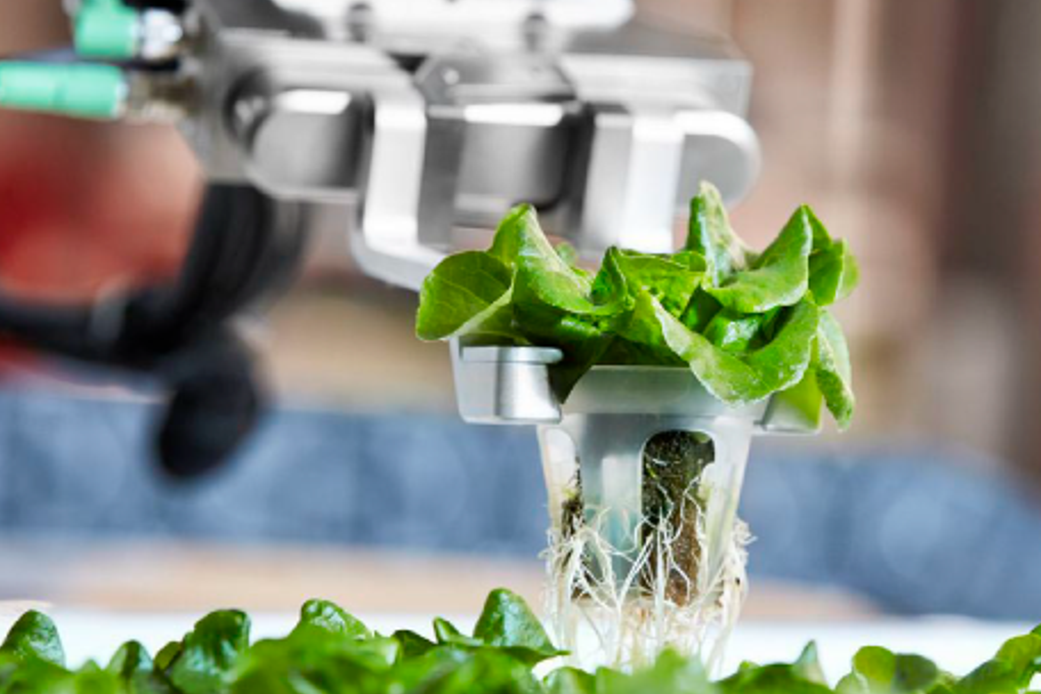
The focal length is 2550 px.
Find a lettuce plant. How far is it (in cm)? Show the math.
Location: (660, 329)
Opposite edges: (642, 663), (706, 188)
Size in the image = √((706 - 642)² + (663 - 188)²) = 479 px
Physical size ≈ 10.7 cm
Distance from the camera = focal length · physical size / size in the image = 2550 · 10.7 / 479 = 57.0 cm
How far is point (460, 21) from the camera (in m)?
0.704
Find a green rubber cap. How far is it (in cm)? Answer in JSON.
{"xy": [60, 90], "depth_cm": 71.2}
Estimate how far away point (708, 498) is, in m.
0.581
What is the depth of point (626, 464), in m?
0.570
